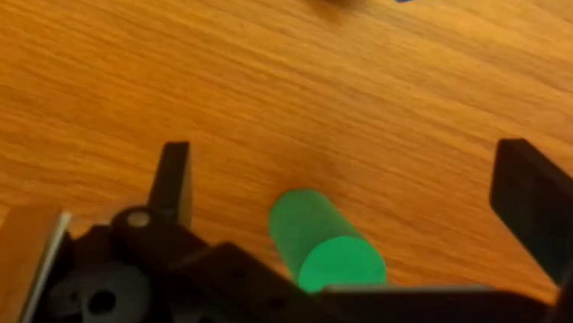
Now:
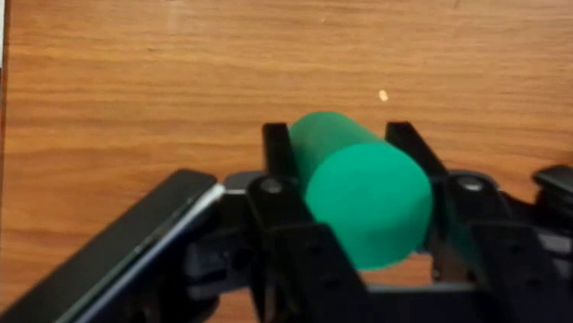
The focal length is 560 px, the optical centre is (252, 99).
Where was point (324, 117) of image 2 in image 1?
moved
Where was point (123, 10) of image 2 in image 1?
out of view
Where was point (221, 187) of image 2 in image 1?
on the gripper
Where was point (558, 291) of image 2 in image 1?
on the gripper
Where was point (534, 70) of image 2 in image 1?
out of view
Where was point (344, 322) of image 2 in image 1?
on the gripper
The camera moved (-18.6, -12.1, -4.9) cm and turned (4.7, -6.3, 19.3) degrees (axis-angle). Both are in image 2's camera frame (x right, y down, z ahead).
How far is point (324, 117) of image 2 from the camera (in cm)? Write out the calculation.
In image 1: it moved, so can't triangulate
Depth ≈ 17.3 cm
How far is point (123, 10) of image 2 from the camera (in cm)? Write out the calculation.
In image 1: out of view, so can't triangulate
Depth ≈ 28.8 cm
